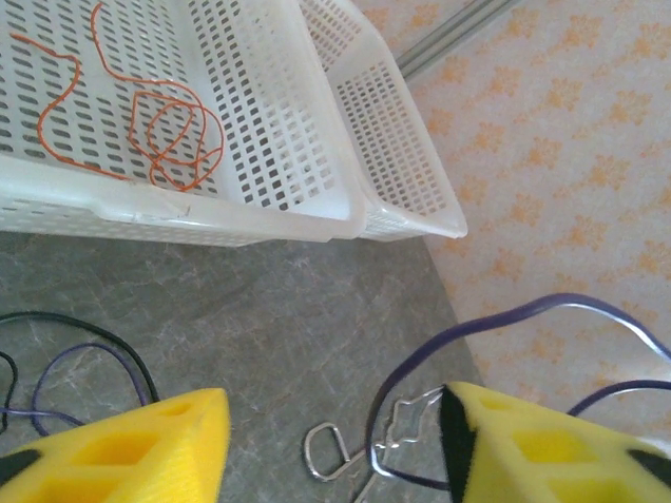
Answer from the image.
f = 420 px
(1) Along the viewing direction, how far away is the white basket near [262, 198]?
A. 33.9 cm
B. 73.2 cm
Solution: A
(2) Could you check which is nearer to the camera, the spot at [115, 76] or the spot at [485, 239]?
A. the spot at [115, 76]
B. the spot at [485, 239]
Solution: A
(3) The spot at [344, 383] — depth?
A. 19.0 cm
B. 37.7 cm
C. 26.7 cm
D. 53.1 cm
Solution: B
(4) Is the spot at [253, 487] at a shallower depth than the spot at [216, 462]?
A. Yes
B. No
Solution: B
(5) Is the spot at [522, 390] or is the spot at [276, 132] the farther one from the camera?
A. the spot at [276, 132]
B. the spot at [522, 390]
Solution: B
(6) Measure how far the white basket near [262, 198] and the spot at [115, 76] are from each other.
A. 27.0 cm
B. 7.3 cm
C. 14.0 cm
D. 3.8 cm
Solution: C
